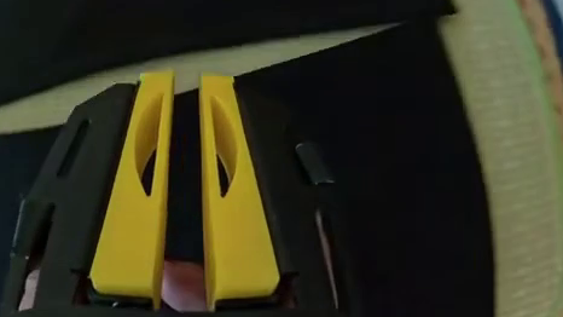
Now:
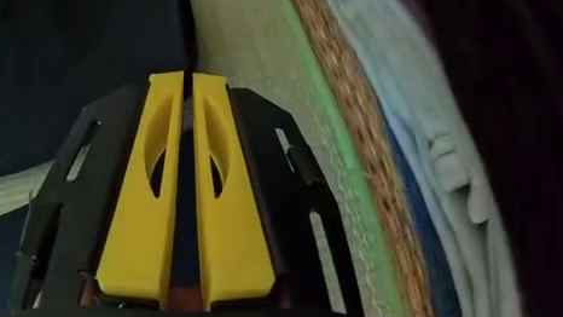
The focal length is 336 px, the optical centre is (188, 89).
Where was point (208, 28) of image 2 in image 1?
out of view
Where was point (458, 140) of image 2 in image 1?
out of view
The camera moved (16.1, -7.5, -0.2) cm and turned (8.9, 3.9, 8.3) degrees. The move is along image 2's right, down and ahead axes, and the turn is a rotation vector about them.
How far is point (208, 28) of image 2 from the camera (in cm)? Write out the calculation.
In image 1: out of view, so can't triangulate
Estimated depth ≈ 28.4 cm
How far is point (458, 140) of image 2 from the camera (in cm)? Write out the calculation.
In image 1: out of view, so can't triangulate
Estimated depth ≈ 12.9 cm
